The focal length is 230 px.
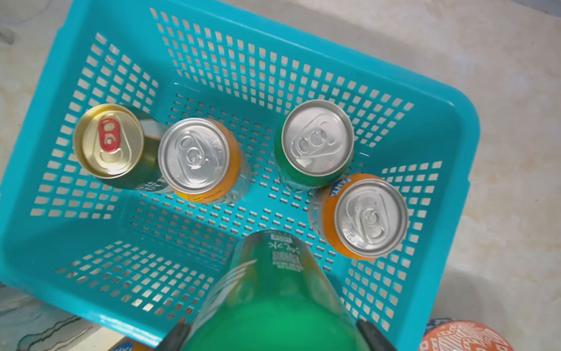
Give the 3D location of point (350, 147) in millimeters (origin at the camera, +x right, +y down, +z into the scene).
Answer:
(52, -18, 174)

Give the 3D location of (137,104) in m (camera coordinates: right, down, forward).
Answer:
(-0.159, -0.072, 0.258)

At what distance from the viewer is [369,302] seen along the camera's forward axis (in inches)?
8.63

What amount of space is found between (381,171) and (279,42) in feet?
0.560

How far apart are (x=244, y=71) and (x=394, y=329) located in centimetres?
25.9

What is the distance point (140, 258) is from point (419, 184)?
0.963 ft

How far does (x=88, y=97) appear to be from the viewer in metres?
0.207

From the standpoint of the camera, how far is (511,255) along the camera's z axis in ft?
0.919

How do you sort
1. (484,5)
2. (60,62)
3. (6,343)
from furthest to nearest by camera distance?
(484,5), (60,62), (6,343)

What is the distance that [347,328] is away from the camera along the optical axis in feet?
0.211

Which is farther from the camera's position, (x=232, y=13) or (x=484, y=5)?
(x=484, y=5)

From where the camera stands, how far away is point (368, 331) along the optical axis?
8.1 cm

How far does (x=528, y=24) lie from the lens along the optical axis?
1.023 ft

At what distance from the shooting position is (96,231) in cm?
24.1

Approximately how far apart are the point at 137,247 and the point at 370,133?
0.955 ft

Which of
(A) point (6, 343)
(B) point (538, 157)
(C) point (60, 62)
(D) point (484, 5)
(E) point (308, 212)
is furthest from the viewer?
(D) point (484, 5)

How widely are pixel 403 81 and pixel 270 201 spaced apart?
0.175 meters

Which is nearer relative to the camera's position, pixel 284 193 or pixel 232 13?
pixel 232 13

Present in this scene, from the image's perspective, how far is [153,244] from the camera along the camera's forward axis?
0.272 meters

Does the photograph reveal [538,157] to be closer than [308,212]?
No

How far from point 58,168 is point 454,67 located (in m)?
0.446

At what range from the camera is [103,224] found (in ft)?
0.822

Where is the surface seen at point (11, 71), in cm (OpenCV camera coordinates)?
(-35.5, -12.7, 30.6)
